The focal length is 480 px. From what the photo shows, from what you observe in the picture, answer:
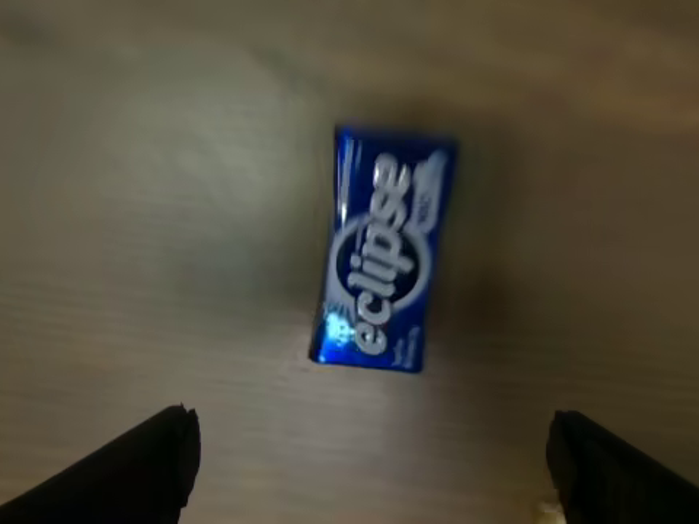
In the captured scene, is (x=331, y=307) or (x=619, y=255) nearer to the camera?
(x=331, y=307)

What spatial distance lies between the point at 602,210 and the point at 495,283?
0.153 feet

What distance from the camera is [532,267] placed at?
172mm

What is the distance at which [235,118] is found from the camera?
16.6 cm

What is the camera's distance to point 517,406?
0.593 feet

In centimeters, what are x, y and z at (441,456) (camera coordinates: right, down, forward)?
(3.7, 7.7, 18.5)

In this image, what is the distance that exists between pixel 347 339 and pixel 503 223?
0.070 m

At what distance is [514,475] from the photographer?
0.186m

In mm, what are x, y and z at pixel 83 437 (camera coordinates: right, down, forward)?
(-100, 67, 186)

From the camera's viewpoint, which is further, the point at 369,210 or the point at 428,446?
the point at 428,446

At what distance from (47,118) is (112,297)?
0.212 feet

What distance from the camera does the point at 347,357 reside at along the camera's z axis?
0.153 meters

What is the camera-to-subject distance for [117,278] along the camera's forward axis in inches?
6.92

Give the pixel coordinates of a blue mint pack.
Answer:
[385, 249]

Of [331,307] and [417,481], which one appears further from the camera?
[417,481]

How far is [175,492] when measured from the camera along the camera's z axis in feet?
0.293

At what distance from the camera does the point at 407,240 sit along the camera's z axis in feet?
0.477

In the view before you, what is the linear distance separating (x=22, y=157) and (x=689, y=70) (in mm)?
233
